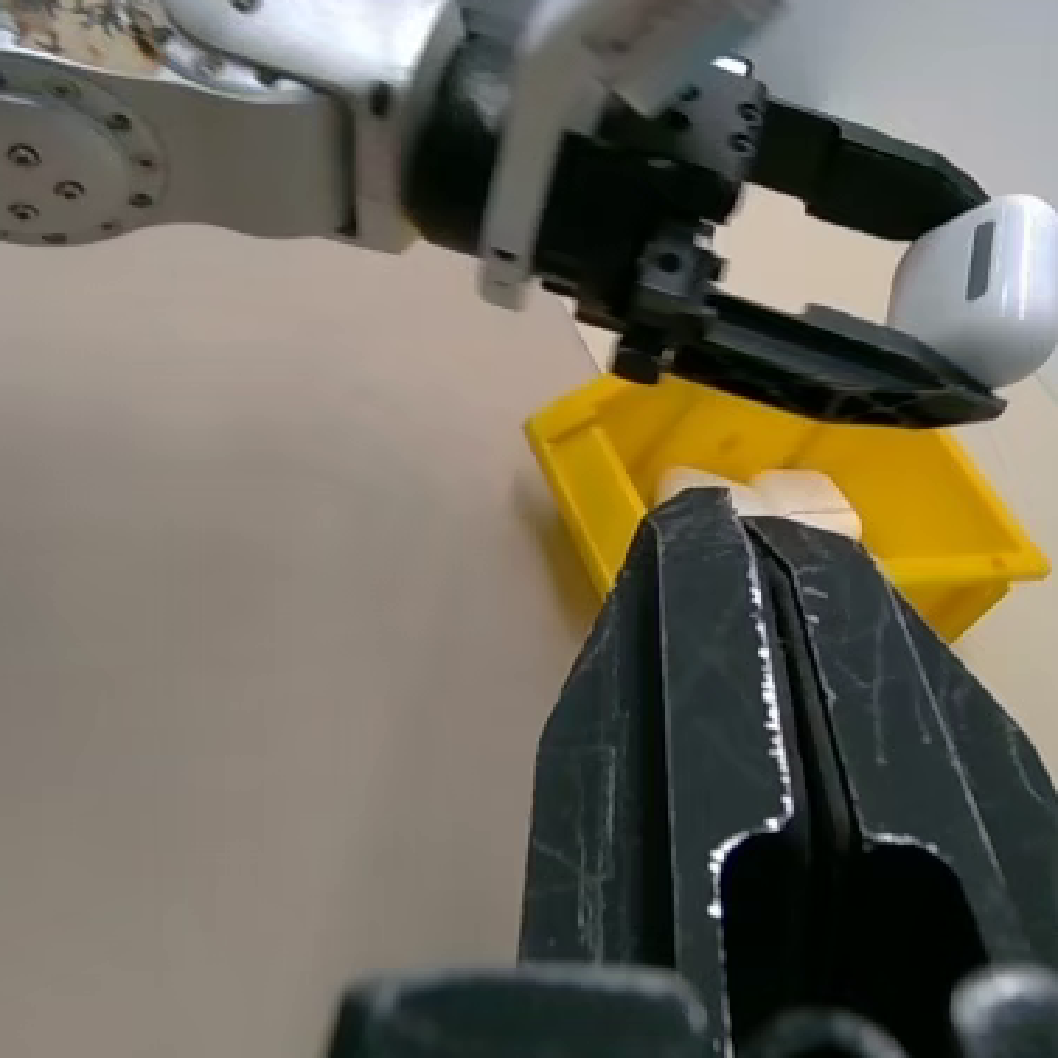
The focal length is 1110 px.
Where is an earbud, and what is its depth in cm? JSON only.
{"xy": [980, 284], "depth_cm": 24.4}
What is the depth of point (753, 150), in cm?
24.4
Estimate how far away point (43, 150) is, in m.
0.228
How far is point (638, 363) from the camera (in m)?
0.255
